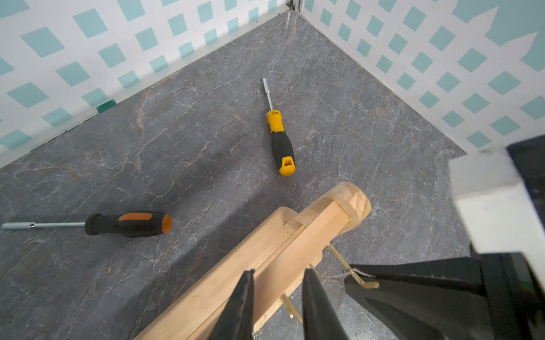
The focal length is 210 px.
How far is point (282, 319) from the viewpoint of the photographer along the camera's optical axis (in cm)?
26.9

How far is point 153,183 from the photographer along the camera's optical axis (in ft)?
1.037

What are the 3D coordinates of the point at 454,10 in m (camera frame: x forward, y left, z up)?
(0.333, -0.299, 0.245)

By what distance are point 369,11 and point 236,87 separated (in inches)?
12.58

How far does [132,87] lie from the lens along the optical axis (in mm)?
392

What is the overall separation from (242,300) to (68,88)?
0.432m

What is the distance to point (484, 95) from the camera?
0.369 metres

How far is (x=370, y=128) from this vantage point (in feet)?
1.288

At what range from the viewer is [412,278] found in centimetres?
13.8

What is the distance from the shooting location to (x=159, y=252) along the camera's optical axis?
0.284 meters

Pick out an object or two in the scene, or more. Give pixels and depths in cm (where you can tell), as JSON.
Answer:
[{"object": "top bar", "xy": [306, 242], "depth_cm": 12.7}, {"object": "chain", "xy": [331, 278]}]

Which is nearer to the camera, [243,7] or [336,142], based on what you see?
[336,142]

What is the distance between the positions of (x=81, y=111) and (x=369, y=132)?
0.510 meters

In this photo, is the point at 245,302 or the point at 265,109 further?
the point at 265,109

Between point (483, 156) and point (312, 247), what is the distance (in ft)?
0.300

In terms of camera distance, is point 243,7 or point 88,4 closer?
point 88,4

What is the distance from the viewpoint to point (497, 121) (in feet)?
1.243

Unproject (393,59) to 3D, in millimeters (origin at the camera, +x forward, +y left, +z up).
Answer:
(454, -267, 227)
